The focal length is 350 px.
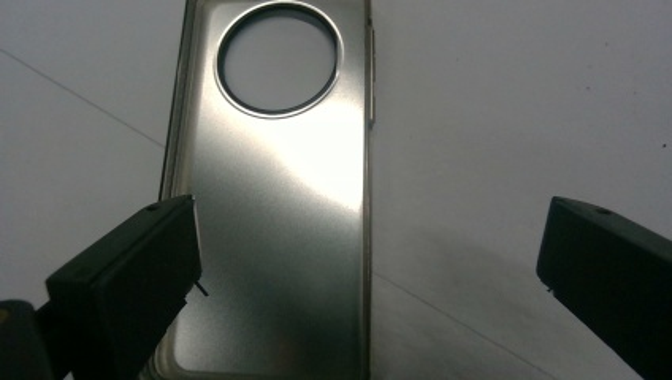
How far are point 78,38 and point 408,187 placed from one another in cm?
16.9

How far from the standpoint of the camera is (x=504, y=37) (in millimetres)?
146

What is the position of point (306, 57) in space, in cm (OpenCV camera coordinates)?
(-1.3, -5.8, 15.1)

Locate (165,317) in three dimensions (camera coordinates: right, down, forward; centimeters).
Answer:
(-3.5, 2.7, 7.1)

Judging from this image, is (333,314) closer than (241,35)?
Yes

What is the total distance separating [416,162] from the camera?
0.444ft

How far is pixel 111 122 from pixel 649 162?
0.218 metres

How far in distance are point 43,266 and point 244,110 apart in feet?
0.332

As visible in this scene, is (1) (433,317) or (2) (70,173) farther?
(2) (70,173)

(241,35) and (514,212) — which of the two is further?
(241,35)

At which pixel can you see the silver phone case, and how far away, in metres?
[273, 197], 0.136 metres

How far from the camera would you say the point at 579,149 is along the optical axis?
132 mm

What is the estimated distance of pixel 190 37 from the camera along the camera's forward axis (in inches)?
6.17

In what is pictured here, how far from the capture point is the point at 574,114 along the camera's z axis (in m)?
0.135

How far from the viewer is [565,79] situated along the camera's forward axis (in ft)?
0.457

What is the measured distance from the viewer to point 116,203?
140mm

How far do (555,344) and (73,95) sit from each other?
0.219 metres

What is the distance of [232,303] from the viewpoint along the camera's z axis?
0.416ft
